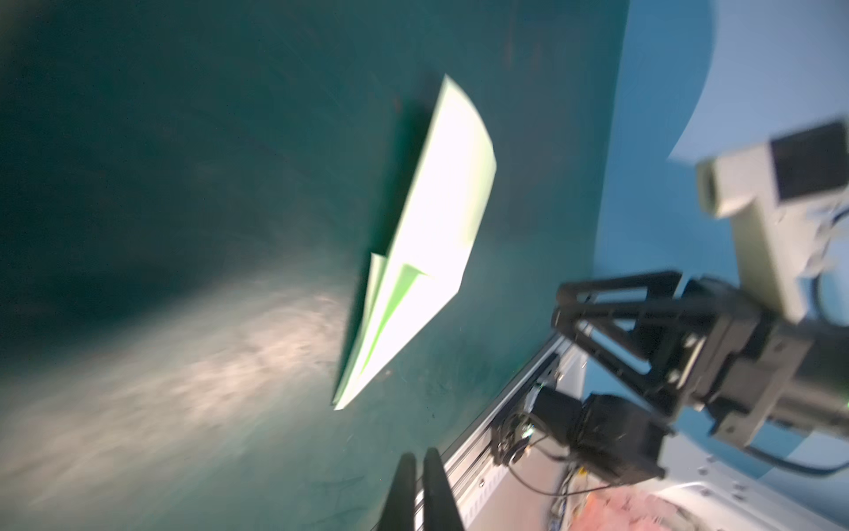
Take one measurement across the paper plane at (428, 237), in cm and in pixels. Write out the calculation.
Physical size ≈ 18.8 cm
Edges: (371, 379), (479, 114)
Size in pixels = √((479 - 371)² + (379 - 114)²) = 286 px
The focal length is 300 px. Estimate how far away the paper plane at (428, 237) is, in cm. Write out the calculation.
Distance = focal length × physical size / size in pixels = 300 × 18.8 / 286 = 19.7 cm
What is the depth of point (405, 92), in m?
0.174
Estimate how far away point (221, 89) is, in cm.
11.4
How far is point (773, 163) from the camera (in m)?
0.140
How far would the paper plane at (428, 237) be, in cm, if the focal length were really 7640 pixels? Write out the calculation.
Distance = focal length × physical size / size in pixels = 7640 × 18.8 / 286 = 502.2 cm
